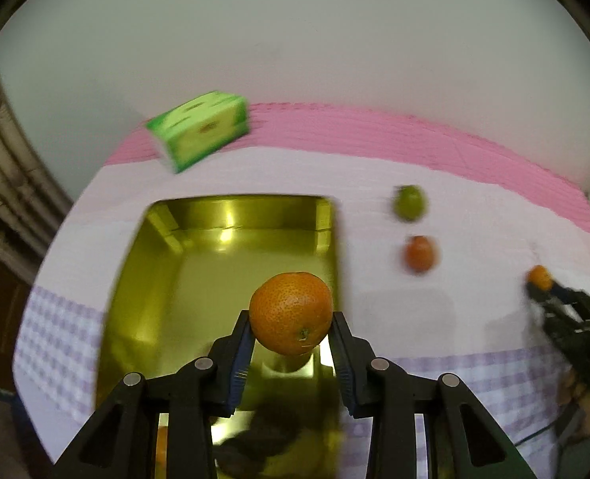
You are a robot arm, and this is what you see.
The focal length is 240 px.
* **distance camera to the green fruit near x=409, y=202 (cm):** 22.1
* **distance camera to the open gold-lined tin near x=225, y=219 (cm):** 22.2
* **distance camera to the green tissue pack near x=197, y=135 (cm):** 28.2
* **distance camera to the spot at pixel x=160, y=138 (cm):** 25.8
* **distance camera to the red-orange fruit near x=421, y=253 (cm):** 19.0
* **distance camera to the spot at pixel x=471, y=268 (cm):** 20.5
